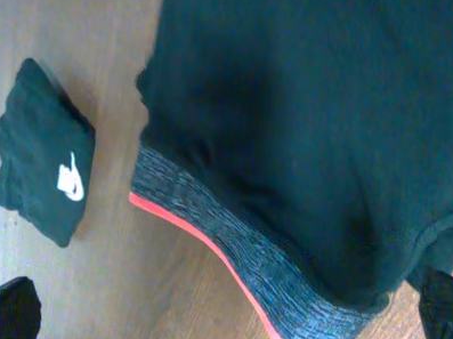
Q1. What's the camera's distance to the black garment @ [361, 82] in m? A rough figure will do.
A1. 0.16 m or so.

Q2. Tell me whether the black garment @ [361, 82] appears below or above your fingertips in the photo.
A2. The black garment @ [361, 82] appears above the fingertips in the photo.

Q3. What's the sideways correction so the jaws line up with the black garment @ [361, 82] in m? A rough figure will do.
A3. Should be 0.06 m right.

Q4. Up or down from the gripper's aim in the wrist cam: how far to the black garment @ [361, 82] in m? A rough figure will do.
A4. I'd say 0.03 m up.

